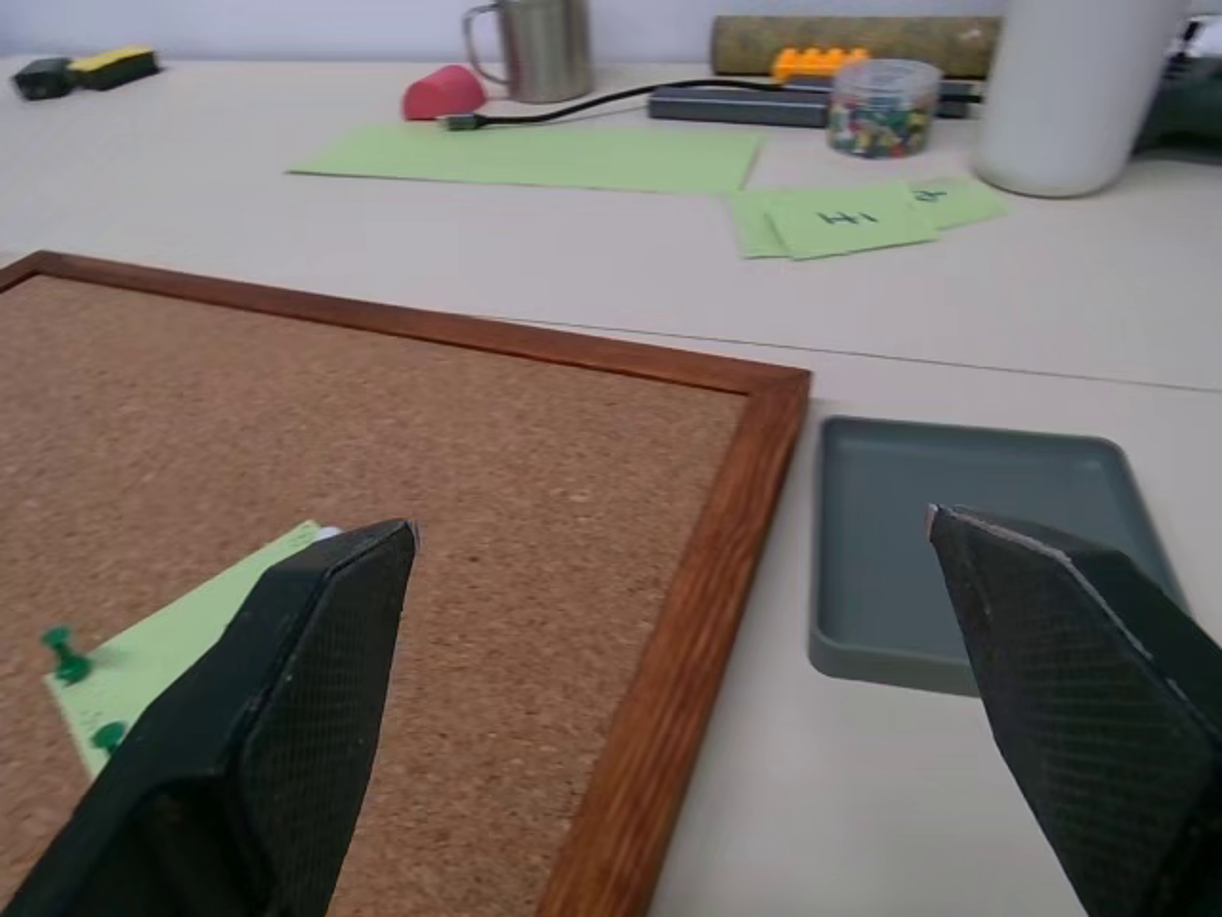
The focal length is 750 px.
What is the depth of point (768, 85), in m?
0.513
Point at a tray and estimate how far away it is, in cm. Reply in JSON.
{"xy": [969, 469], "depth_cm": 23.1}
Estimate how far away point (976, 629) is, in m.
0.092
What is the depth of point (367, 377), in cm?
28.2
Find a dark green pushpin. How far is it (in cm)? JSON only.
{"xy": [73, 667], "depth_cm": 18.8}
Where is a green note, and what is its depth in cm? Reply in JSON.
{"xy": [663, 161], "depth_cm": 45.3}
